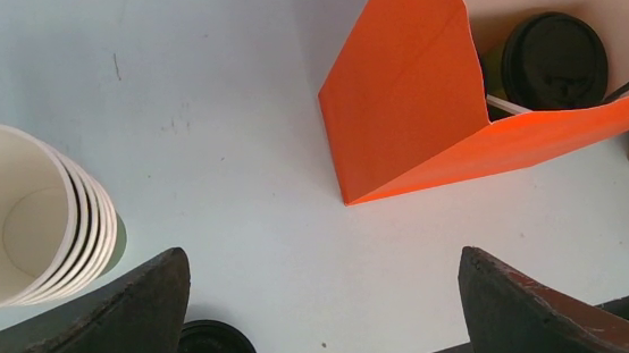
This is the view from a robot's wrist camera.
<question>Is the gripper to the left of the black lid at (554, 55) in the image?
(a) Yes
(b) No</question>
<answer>(a)</answer>
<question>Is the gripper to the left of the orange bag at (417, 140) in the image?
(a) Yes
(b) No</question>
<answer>(a)</answer>
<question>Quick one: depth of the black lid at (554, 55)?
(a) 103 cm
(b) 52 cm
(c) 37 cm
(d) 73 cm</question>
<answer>(c)</answer>
